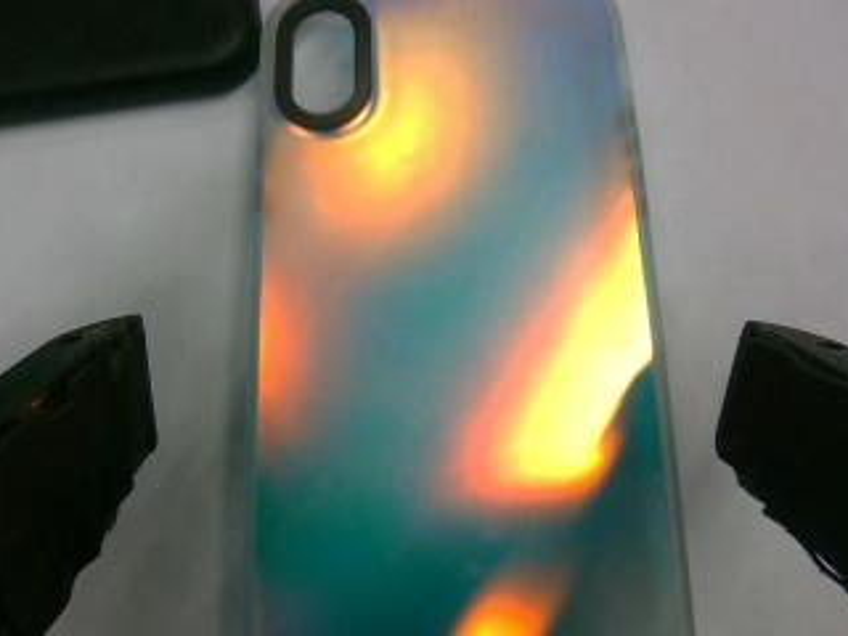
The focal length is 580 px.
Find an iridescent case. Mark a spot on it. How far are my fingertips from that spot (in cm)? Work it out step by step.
Where the fingertips would meet: at (430, 357), depth ≈ 11.4 cm
Iridescent case: at (470, 496), depth ≈ 9.9 cm
Ahead = object depth - fingertip depth = 9.9 - 11.4 = -1.5 cm
Right of the fingertips ≈ 0.6 cm
Down from the fingertips ≈ 2.3 cm
Total distance = √(ahead² + right² + down²) = √((-1.5)² + 0.6² + 2.3²) = 2.8 cm
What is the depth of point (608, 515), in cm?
9.8
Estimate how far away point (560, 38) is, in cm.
11.8
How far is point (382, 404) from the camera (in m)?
0.103
